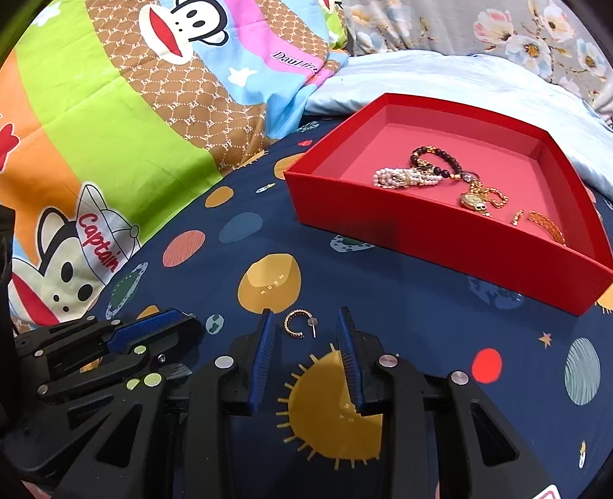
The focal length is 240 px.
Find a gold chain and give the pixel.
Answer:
[476, 198]

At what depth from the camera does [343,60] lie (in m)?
0.54

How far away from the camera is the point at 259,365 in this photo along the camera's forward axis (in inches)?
3.18

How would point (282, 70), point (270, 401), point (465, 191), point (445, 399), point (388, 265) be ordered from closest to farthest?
point (445, 399) < point (270, 401) < point (388, 265) < point (465, 191) < point (282, 70)

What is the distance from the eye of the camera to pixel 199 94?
0.29 metres

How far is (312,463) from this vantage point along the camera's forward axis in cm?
8.3

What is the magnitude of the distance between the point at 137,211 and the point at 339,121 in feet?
1.05

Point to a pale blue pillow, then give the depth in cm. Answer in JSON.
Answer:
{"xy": [441, 79], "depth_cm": 36.4}

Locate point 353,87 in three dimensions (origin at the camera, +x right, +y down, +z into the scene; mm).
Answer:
(81, -283, 350)

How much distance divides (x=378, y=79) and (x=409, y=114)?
17.3 cm

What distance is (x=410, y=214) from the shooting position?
0.12 m

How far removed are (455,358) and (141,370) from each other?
156mm

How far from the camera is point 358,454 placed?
82mm

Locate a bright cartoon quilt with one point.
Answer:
(109, 123)

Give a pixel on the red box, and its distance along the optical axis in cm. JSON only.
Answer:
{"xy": [422, 238], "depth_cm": 13.2}

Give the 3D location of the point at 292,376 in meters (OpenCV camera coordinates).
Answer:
(-0.008, 0.068, 0.117)

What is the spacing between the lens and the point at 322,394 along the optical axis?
10.8 centimetres

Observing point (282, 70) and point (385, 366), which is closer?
point (385, 366)

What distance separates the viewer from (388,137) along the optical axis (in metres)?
0.27

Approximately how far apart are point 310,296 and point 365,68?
2.070ft

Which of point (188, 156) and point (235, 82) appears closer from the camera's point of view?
point (188, 156)
